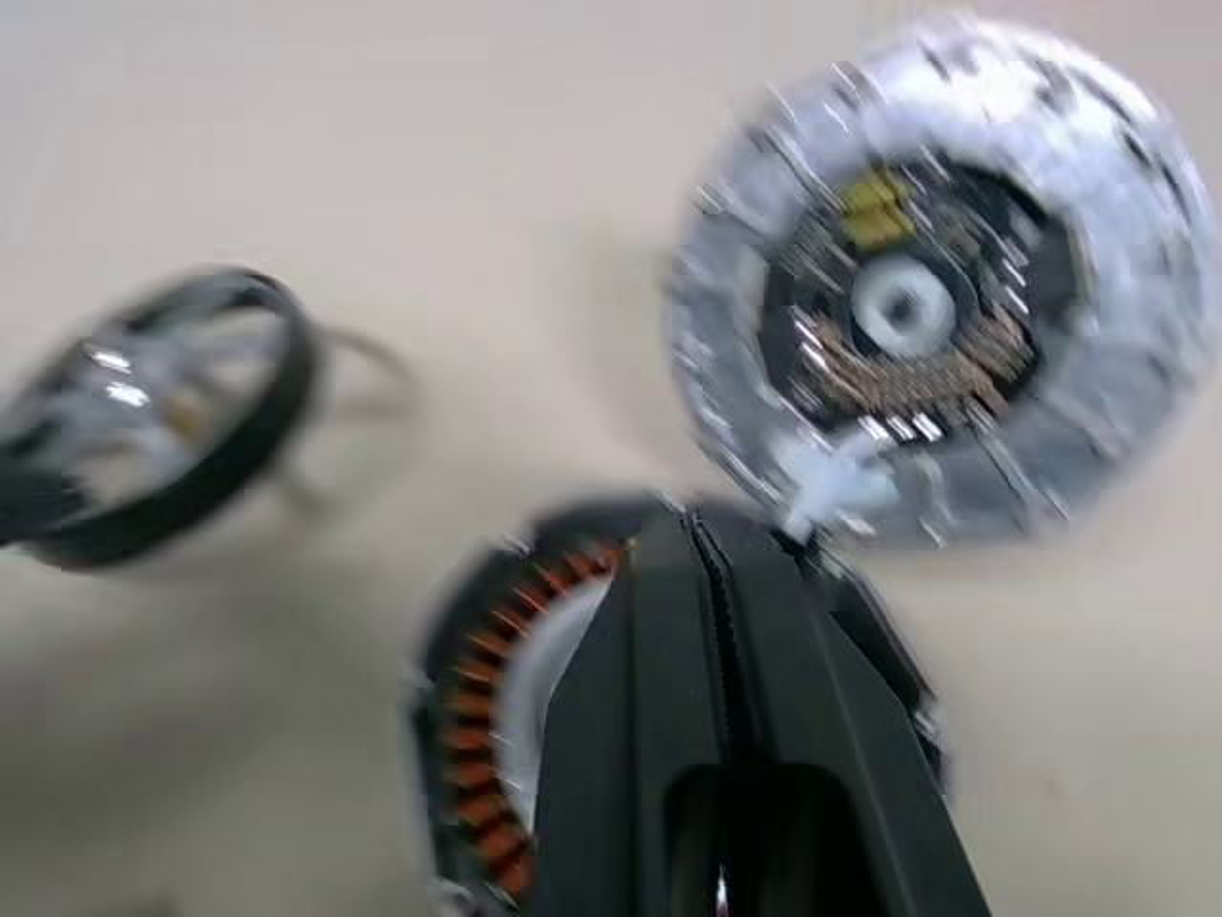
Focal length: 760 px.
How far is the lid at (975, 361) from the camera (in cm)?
13.4
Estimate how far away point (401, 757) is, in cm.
14.9
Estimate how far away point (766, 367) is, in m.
0.152
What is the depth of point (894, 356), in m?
0.142
